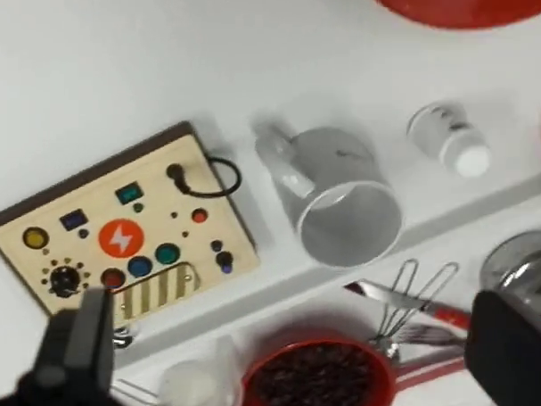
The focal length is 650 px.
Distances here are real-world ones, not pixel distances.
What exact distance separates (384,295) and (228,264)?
17.7 cm

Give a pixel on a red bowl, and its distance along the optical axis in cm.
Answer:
(312, 387), 68.3 cm

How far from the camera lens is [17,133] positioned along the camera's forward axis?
51.8cm

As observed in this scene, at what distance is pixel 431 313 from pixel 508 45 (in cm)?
26.9

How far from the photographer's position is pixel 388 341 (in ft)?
2.334

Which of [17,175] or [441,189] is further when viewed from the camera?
[441,189]

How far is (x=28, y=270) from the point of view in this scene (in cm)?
55.5

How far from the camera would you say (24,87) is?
0.501 meters

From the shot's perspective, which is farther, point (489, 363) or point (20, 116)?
point (20, 116)

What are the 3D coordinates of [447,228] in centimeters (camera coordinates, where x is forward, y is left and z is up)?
(63.9, -16.1, -2.5)

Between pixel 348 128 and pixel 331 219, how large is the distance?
0.257 ft

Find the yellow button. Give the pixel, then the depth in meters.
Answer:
(36,238), 0.542 meters

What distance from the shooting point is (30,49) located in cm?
48.8

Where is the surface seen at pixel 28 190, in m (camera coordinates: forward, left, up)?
(0.546, 0.209, 0.012)

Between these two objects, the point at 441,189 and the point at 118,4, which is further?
the point at 441,189

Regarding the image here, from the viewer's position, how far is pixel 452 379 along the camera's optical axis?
75.8 centimetres

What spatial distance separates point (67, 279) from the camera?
566mm

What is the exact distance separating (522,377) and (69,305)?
49.5 centimetres

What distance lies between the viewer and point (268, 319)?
2.193ft
